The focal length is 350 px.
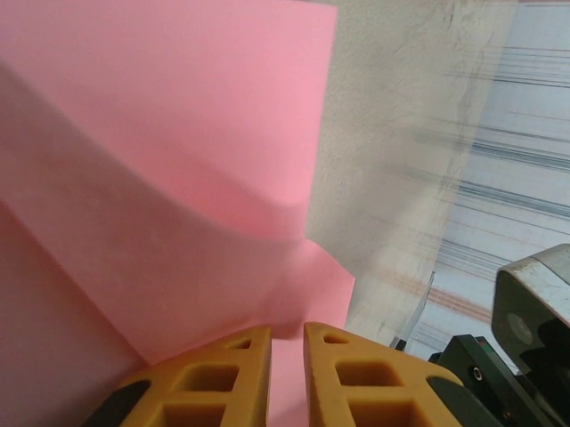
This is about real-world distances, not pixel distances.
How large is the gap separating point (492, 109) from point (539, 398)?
1.704 ft

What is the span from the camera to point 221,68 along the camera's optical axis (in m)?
0.066

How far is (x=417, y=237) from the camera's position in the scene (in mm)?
339

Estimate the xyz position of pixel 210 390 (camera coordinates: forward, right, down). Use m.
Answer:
(0.073, -0.015, 0.038)

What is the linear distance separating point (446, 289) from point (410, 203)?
49.0cm

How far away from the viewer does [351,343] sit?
0.077 metres

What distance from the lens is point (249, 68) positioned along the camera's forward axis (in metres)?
0.072

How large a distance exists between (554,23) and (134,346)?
635 mm

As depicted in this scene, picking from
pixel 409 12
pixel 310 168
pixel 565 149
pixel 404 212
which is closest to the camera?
pixel 310 168

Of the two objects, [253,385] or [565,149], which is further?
[565,149]

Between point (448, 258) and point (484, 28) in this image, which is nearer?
point (484, 28)

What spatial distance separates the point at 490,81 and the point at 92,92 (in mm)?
545

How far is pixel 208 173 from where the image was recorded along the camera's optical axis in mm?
71

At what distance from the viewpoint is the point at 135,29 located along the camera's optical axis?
1.95 inches

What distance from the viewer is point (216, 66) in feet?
0.211

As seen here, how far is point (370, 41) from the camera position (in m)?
0.116

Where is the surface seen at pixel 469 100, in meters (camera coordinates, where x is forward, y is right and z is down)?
(0.360, 0.197, -0.117)

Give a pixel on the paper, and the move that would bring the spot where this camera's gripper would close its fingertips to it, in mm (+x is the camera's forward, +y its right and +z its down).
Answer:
(178, 133), offset (-32, -19, -48)
